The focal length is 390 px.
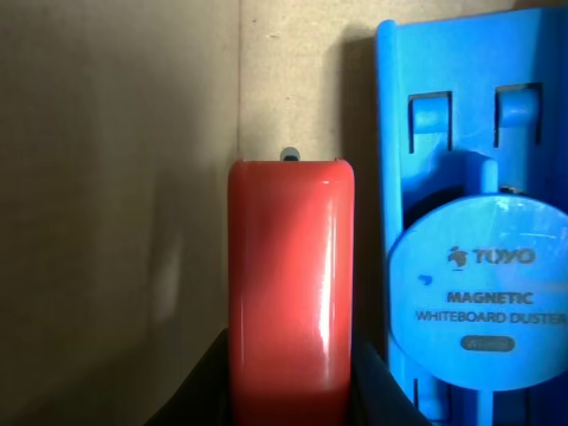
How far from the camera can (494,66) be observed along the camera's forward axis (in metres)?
0.100

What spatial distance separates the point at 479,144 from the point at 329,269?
6.5 centimetres

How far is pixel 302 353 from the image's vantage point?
0.219 ft

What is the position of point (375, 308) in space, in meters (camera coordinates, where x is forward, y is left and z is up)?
(0.130, -0.031, -0.032)

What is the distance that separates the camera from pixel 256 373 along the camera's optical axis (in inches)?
2.65

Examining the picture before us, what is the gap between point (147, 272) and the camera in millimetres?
89

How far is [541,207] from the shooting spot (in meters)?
0.090

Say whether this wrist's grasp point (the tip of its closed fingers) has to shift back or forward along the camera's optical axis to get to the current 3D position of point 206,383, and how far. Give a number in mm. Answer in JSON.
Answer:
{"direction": "back", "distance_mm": 28}

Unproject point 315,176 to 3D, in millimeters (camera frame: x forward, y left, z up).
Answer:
(66, -5, 6)

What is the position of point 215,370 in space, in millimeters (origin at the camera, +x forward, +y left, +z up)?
(71, 13, -29)

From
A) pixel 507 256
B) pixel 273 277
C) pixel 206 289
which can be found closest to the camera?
pixel 273 277

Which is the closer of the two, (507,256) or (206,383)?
(206,383)

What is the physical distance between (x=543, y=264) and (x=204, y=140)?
93 millimetres

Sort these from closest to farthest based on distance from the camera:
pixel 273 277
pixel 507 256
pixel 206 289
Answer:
pixel 273 277, pixel 507 256, pixel 206 289

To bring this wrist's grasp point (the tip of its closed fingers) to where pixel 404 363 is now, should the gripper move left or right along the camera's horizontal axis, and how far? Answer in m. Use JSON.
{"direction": "right", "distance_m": 0.036}

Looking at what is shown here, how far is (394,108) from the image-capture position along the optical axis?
10.0 centimetres

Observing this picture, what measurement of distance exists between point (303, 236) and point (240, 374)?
0.027 m

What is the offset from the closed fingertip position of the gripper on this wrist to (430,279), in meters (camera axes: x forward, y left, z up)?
(0.004, -0.039, 0.017)

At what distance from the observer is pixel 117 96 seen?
0.074 meters

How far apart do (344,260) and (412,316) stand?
0.046 metres

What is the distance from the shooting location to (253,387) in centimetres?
6.8

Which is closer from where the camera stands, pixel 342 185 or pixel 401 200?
pixel 342 185

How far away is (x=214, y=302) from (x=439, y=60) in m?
0.096

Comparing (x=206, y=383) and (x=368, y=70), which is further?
(x=368, y=70)

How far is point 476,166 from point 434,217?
0.016 m

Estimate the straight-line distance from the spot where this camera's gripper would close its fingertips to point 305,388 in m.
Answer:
0.028

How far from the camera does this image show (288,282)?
6.6cm
